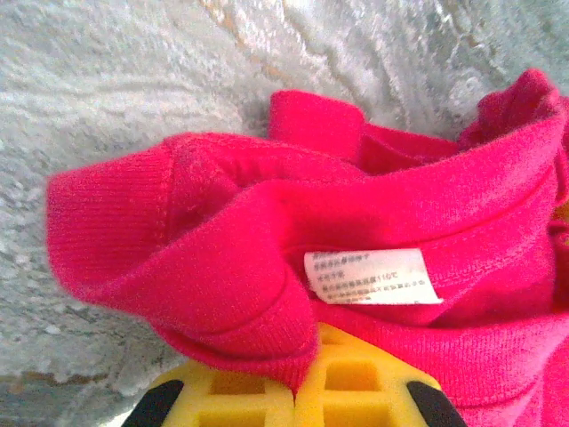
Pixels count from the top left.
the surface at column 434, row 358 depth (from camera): 81mm
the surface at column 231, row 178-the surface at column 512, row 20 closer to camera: The surface at column 231, row 178
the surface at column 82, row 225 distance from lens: 69mm
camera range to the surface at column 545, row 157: 84mm
